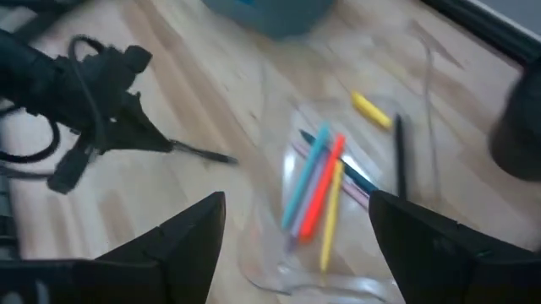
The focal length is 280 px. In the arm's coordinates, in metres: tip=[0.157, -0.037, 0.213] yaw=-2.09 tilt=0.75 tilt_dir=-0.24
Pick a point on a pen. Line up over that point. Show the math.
Pen: pixel (207, 152)
Going straight down, the gripper lands at: (329, 236)
Gap right in the image ≈ -0.168 m
Gap up in the image ≈ 0.121 m
Image right, in the arm's axes = (cos(yaw), sin(yaw)) = (cos(-2.09), sin(-2.09)) = (-0.496, -0.868)
Image up, in the arm's axes = (-sin(yaw), cos(yaw)) = (0.868, -0.496)
Move = gap right × image right + gap up × image up = -0.168 × (-0.496, -0.868) + 0.121 × (0.868, -0.496) = (0.188, 0.086) m
New position = tip + move = (0.157, -0.037) + (0.188, 0.086) = (0.345, 0.049) m
Distance to move = √(0.188² + 0.086²) = 0.207 m
Already lined up (within 0.02 m)? 0.207 ≥ 0.02, so no
